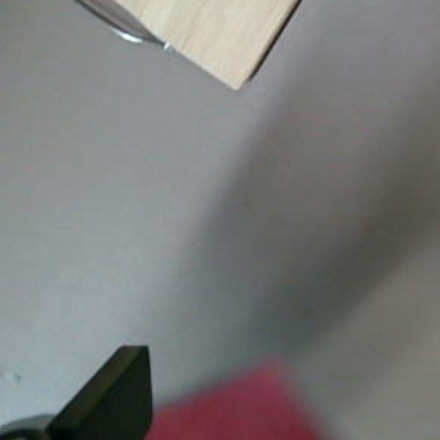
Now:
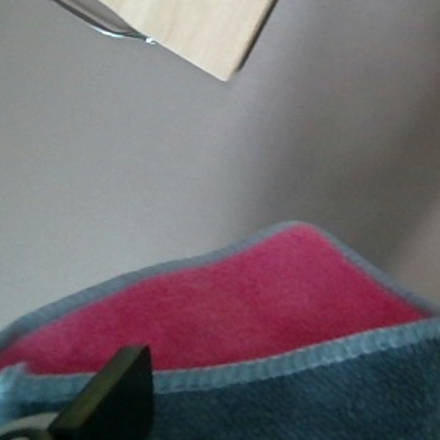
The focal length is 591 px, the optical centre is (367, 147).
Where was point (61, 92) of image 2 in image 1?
[79, 89]
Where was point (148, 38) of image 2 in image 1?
[165, 44]
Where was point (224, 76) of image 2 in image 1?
[236, 85]
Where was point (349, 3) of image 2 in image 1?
[359, 24]
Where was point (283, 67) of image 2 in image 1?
[293, 80]
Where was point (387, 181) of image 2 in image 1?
[385, 194]
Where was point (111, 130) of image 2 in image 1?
[124, 128]
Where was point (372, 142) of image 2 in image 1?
[373, 155]
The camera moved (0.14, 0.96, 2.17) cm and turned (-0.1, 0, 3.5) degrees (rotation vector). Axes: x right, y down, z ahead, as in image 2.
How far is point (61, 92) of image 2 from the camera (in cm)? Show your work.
Same point in image 1: (79, 89)
Lens distortion: small
Without the rotation = (79, 89) rotated by (0.1, 0, -3.5) degrees = (76, 106)
Parallax in x = 76 - 61 = 15 px
Pixels from centre = 76 - 367 = -291 px
Depth = (focal length × move right - pixels from centre × move ahead) / parallax = (591 × 0.14 - (-291) × 2.17) / 15 = (82.74 - (-631.47)) / 15 = 714.21 / 15 = 47.6 cm
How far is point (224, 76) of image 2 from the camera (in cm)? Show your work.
Same point in image 1: (236, 85)
Lens distortion: small
Without the rotation = (236, 85) rotated by (0.1, 0, -3.5) degrees = (232, 92)
Parallax in y = 92 - 76 = 16 px
Pixels from centre = 92 - 147 = -55 px
Depth = (focal length × move down - pixels from centre × move ahead) / parallax = (591 × 0.96 - (-55) × 2.17) / 16 = (567.36 - (-119.35)) / 16 = 686.71 / 16 = 42.9 cm
